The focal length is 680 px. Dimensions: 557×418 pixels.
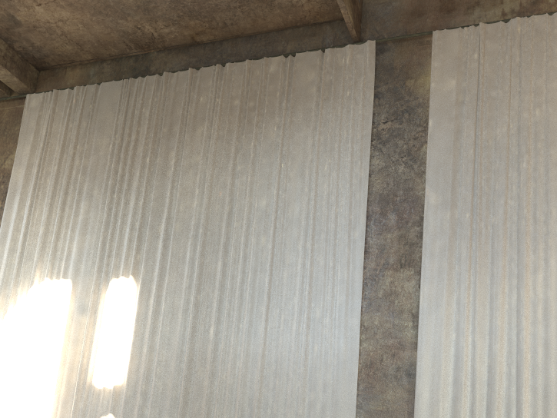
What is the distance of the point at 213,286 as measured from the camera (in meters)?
11.7

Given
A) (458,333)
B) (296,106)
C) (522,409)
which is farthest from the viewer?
(296,106)

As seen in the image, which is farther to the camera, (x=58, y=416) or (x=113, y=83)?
(x=113, y=83)

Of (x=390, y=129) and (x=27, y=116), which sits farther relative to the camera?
(x=27, y=116)

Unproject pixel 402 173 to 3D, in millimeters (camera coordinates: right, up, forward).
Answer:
(2046, 572, 11421)

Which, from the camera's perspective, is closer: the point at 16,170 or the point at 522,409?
the point at 522,409

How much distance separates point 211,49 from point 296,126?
2.84m

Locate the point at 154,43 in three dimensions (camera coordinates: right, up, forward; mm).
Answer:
(-2499, 3291, 14208)

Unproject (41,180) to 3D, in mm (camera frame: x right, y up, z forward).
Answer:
(-4872, 561, 14010)

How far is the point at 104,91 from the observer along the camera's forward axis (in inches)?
563

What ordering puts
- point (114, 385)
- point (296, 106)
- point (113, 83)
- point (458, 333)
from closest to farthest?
1. point (458, 333)
2. point (114, 385)
3. point (296, 106)
4. point (113, 83)

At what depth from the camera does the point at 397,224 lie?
36.4 feet

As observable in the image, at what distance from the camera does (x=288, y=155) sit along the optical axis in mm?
12128

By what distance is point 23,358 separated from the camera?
12522mm

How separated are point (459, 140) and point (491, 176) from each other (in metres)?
0.83

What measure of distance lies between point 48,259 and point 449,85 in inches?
316

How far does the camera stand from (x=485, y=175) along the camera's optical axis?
10.7 m

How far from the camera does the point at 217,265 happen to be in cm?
1178

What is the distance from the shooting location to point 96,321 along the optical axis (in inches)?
479

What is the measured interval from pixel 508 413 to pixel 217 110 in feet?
24.6

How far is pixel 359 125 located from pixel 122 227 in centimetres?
477

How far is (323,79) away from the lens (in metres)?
12.5

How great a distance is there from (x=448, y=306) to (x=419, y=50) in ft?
15.4
